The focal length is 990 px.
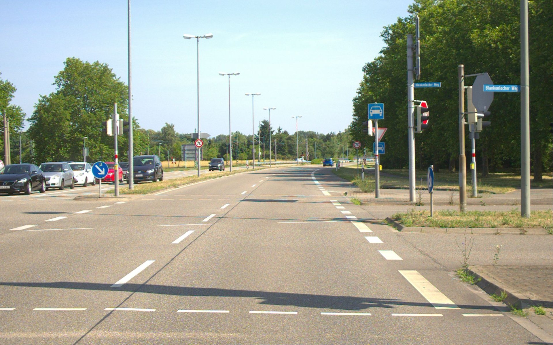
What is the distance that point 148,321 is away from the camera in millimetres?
9055

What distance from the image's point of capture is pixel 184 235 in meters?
19.2

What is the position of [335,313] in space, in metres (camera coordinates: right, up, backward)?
(0.60, -1.42, -9.74)

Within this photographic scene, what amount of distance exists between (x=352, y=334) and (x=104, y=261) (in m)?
6.63

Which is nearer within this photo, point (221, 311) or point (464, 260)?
point (221, 311)

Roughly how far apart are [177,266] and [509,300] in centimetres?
509

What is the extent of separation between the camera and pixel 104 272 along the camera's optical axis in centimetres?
1302

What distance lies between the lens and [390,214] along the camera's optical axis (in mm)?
26636

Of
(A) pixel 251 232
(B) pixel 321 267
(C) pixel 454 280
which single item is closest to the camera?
(C) pixel 454 280

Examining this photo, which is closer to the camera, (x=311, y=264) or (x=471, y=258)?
(x=311, y=264)

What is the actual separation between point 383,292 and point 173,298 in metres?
2.47

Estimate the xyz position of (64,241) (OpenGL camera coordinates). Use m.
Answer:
(-3.79, -1.31, -17.84)

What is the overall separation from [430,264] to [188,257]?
3641mm

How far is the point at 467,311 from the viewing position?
1009cm

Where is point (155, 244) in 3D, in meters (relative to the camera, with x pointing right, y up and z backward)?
(-2.08, -1.31, -17.20)

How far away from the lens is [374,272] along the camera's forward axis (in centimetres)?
1341

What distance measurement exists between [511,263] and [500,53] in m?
49.3

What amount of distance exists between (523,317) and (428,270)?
14.0 feet

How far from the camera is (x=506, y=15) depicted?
66.5 m

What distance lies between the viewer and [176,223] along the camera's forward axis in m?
22.4

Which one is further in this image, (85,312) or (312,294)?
(312,294)

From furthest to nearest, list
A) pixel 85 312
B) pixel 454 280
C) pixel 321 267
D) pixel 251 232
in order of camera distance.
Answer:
pixel 251 232 → pixel 321 267 → pixel 454 280 → pixel 85 312

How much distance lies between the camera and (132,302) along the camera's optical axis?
10287mm
